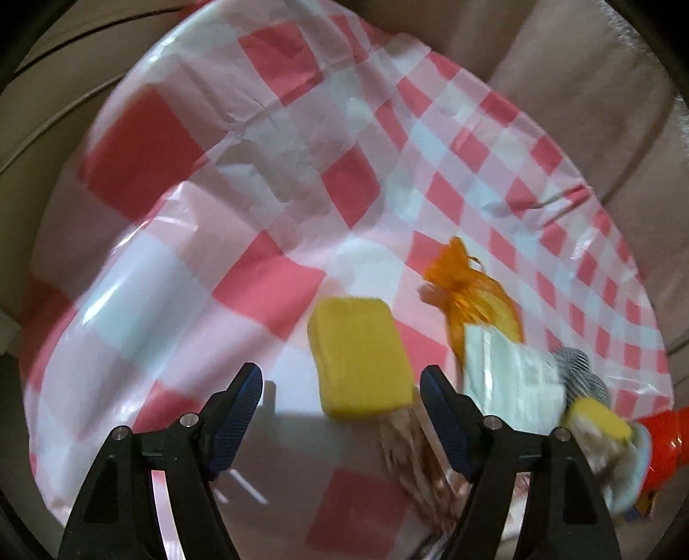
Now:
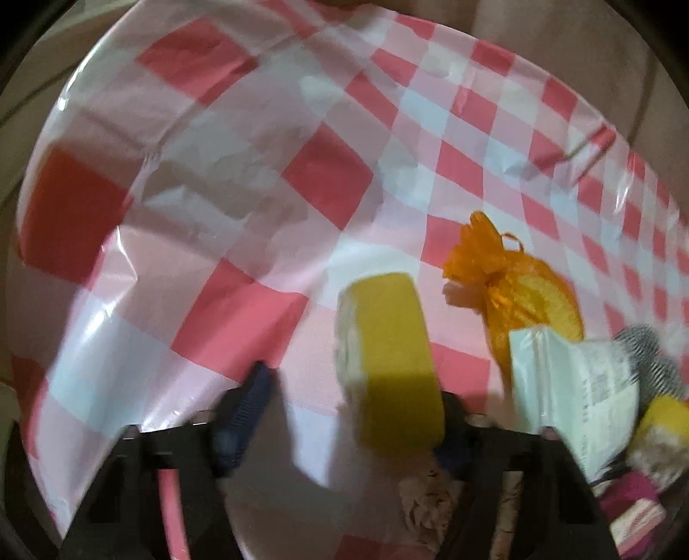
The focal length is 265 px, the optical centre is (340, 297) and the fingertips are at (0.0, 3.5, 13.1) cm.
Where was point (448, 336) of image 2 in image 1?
[419, 324]
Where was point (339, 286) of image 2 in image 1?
[345, 269]
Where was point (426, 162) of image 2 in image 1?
[420, 186]
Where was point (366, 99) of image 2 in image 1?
[387, 124]
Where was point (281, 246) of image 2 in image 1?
[305, 232]
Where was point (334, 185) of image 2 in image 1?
[353, 192]
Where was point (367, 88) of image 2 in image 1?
[389, 115]
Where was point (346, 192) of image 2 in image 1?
[359, 199]
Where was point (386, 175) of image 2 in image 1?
[389, 191]
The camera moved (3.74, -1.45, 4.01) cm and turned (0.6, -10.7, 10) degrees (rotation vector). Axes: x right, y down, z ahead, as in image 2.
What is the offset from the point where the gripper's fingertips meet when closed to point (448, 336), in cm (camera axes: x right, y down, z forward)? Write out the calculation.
Same point in image 1: (419, 324)
Lens distortion: too large to triangulate
Estimated depth ≈ 14.5 cm
Right of the camera ≈ 6.4 cm
Down from the camera ≈ 2.3 cm
Offset = (right, down, depth) - fingertips = (6.4, 2.3, 14.5) - (0.0, 3.5, 13.1) = (6.4, -1.2, 1.4) cm
Between the fingers? no
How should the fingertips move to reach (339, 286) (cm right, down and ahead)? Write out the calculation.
Same point in image 1: (345, 269)
Lens distortion: small
With the camera's turn undone = (345, 269) rotated by (-0.6, 10.7, -10) degrees = (390, 266)
Shift in x = 390 - 339 = 51 px
Pixels from centre = 390 - 340 = 50 px
Depth = (focal length * move right - pixels from centre * move ahead) / shift = (265 * 3.74 - 50 * 4.01) / 51 = (991.1 - 200.5) / 51 = 790.6 / 51 = 15.5 cm
Right of the camera = (x - centre x) * depth / focal length = (339 - 340) * 15.5 / 265 = -0.1 cm
Down from the camera = (y - centre y) * depth / focal length = (286 - 297) * 15.5 / 265 = -0.6 cm
Offset = (right, down, depth) - fingertips = (-0.1, -0.6, 15.5) - (0.0, 3.5, 13.1) = (-0.1, -4.1, 2.4) cm
Between the fingers? no
